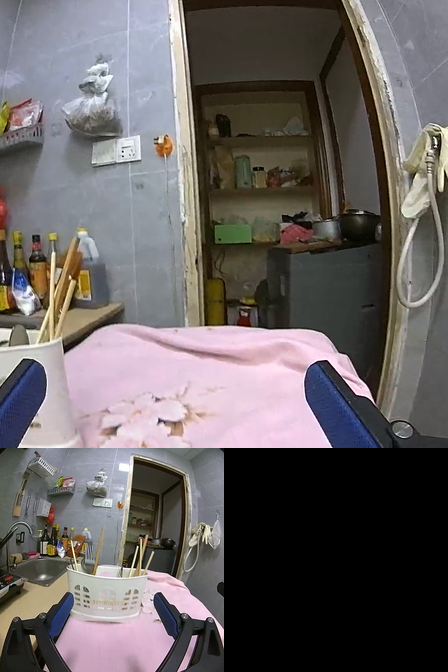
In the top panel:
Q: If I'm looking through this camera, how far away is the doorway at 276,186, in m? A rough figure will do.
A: about 2.25 meters
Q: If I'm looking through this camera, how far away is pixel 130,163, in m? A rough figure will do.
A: about 0.98 meters
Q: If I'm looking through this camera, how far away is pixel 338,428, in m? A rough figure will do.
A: about 0.08 meters
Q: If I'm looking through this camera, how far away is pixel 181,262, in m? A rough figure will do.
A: about 0.97 meters
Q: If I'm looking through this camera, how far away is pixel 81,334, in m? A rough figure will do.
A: about 0.66 meters
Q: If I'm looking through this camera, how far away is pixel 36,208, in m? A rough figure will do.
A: about 0.99 meters
